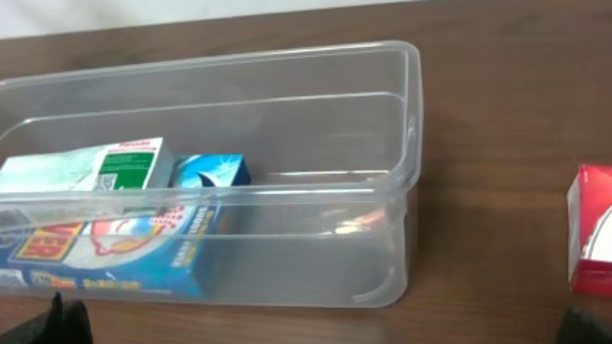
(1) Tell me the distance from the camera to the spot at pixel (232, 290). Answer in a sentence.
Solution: The camera is separated from the spot at pixel (232, 290) by 27.3cm.
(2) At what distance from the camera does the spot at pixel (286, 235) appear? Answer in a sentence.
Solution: Measured from the camera, the spot at pixel (286, 235) is 22.4cm away.
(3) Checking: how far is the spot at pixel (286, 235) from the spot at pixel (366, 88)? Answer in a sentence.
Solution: A string stretched from the spot at pixel (286, 235) to the spot at pixel (366, 88) would measure 11.6cm.
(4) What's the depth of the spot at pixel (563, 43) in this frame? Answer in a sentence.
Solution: Looking through the camera, the spot at pixel (563, 43) is about 41.8cm away.
